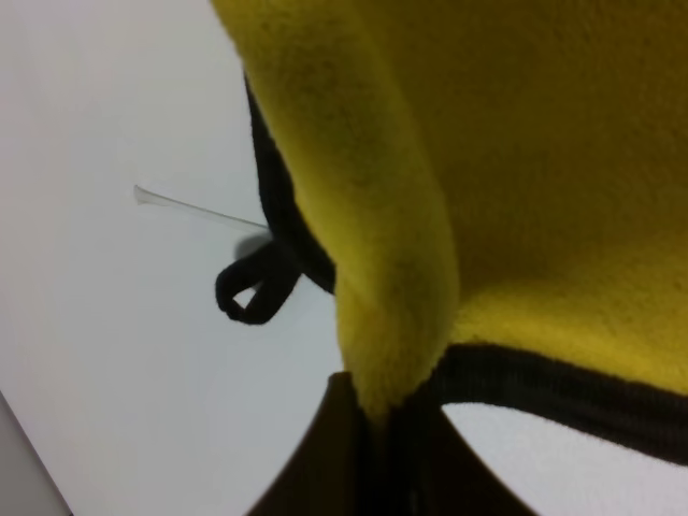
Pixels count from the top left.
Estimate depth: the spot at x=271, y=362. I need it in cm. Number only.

25

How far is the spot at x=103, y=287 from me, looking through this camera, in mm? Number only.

292

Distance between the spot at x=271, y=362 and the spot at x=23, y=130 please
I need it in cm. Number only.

14

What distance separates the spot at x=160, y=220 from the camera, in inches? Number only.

10

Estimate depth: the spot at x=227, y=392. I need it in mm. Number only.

278

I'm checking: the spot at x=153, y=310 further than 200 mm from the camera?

Yes.

